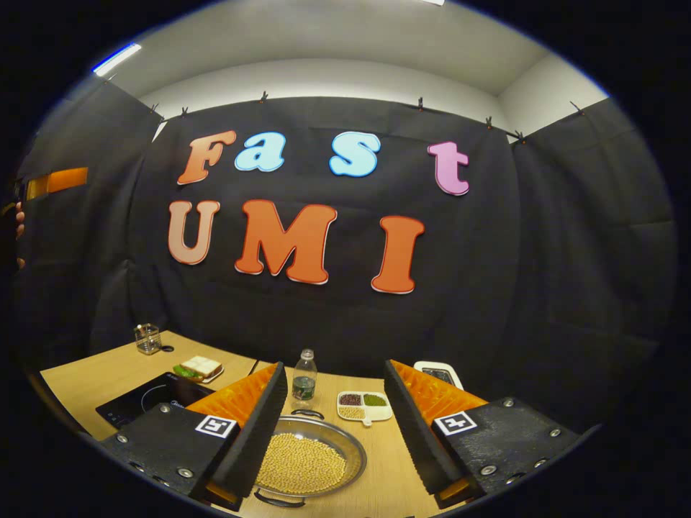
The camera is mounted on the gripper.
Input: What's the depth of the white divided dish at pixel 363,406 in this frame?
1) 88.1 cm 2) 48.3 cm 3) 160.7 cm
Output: 2)
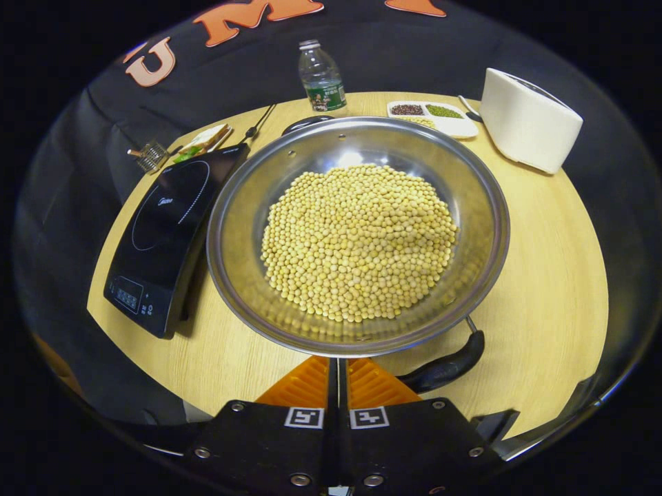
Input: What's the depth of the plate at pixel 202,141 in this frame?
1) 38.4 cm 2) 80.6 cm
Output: 1)
